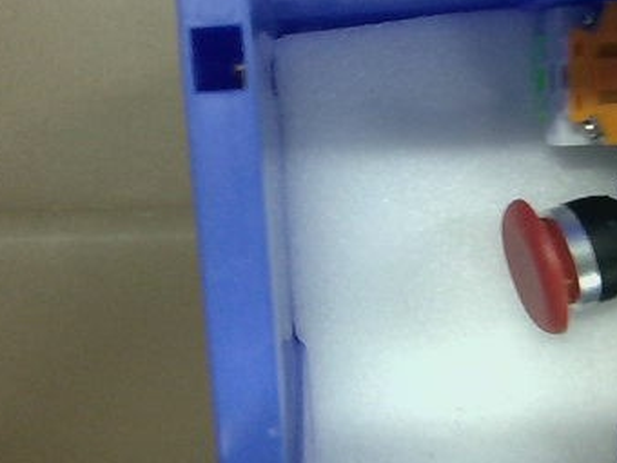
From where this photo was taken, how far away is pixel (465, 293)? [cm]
Approximately 25.5 centimetres.
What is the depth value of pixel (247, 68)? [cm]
Approximately 14.0 centimetres.
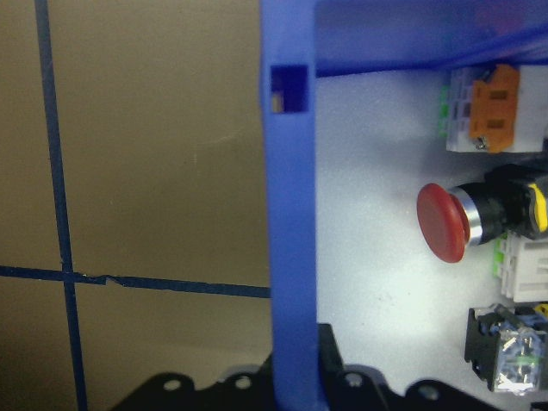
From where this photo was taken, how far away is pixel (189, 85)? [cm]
Approximately 29.2 centimetres.
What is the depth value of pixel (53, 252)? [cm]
Approximately 33.9 centimetres.
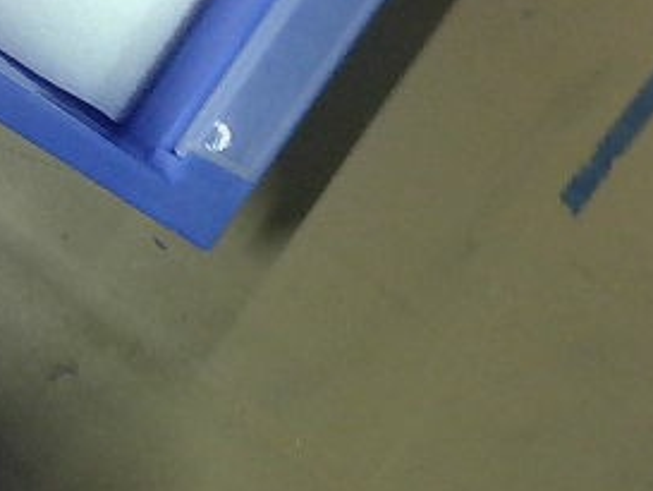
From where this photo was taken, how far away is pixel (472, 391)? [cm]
Approximately 41.0 centimetres.
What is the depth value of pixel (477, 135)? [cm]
Approximately 40.6 centimetres.
